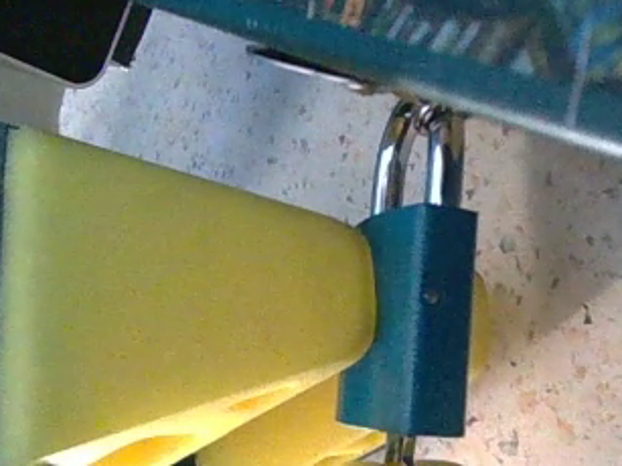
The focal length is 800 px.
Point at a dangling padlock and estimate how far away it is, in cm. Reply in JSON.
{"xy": [408, 390], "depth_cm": 8.2}
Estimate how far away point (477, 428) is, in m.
0.144
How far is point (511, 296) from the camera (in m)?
0.141
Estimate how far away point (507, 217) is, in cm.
14.4
